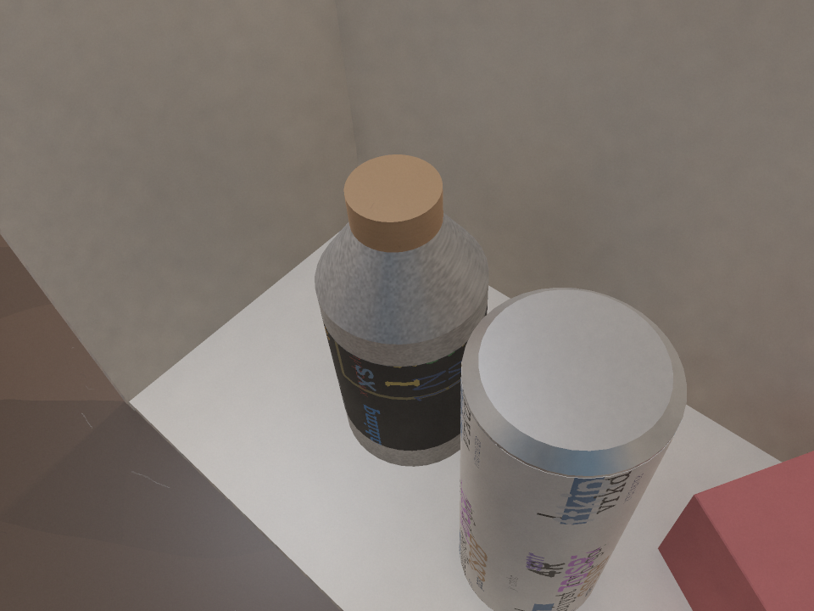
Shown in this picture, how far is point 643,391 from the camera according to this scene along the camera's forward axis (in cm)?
15.8

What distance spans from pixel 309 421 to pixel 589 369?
17.5 centimetres

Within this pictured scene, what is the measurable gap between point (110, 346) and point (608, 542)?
0.705ft

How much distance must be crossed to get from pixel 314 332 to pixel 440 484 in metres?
0.10

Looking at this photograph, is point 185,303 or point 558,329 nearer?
point 558,329

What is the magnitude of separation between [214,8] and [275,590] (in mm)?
222

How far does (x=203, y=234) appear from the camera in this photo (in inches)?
11.96

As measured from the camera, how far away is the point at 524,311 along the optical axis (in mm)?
174

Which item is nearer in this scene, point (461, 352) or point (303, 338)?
point (461, 352)

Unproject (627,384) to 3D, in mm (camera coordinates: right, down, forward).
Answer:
(51, 18, 159)

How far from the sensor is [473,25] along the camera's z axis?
0.822 ft

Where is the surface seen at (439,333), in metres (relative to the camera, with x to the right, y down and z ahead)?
(0.011, 0.009, 0.223)

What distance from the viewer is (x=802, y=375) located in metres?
0.25

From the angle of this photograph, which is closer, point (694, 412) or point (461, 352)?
point (461, 352)

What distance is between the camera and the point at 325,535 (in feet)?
0.91

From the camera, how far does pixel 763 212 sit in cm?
21.8

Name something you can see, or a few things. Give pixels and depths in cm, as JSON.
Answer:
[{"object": "bottle", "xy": [401, 310], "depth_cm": 21.9}]

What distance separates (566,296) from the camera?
0.18 meters
